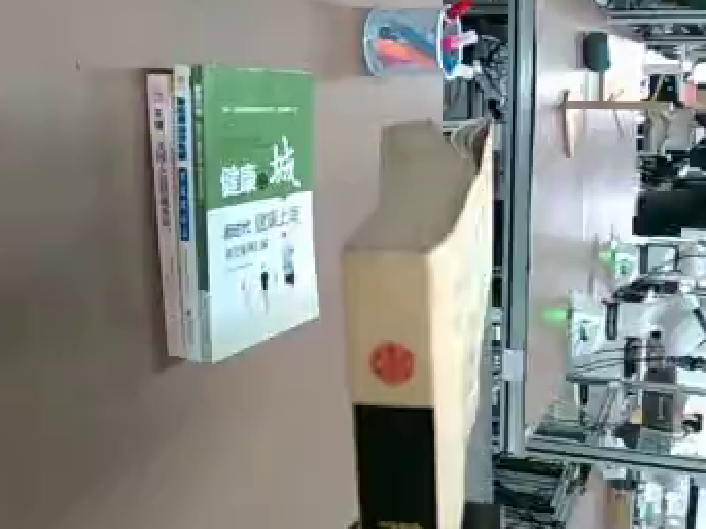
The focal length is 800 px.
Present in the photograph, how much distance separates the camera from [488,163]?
16.9cm

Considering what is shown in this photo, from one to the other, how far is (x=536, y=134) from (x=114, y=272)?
1.41 meters

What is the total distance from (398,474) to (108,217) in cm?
54.9

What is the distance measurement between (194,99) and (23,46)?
12.8cm

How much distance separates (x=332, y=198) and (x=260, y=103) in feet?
0.81

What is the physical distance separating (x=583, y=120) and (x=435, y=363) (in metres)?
2.45

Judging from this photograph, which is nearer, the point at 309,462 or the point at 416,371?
the point at 416,371

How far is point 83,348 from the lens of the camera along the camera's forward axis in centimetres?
60.2

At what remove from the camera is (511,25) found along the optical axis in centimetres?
179.4

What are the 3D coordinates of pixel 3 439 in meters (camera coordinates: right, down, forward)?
(-0.222, 0.113, 0.544)

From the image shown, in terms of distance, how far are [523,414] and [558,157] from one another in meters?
0.69

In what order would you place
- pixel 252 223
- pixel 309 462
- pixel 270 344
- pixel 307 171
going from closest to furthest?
pixel 252 223, pixel 307 171, pixel 270 344, pixel 309 462

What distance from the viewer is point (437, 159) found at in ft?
0.40

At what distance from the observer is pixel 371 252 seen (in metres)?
0.10

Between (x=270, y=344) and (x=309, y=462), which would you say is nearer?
(x=270, y=344)

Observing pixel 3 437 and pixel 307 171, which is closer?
pixel 3 437

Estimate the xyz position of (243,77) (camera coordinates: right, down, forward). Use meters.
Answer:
(-0.086, -0.152, 0.674)

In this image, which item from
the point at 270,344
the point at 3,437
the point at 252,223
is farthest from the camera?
the point at 270,344

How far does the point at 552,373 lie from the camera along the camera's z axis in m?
2.25

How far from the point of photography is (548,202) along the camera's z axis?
6.654ft

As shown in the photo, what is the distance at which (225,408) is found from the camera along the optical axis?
768mm

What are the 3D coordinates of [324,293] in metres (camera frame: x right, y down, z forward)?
(-0.030, 0.034, 0.932)

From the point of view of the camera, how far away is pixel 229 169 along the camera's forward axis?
2.203 ft
